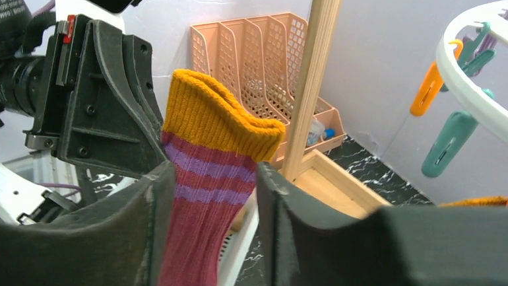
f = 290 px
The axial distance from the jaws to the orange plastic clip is twelve centimetres.
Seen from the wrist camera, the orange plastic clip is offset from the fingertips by twenty centimetres right.
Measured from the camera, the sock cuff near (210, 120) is sixteen centimetres away.
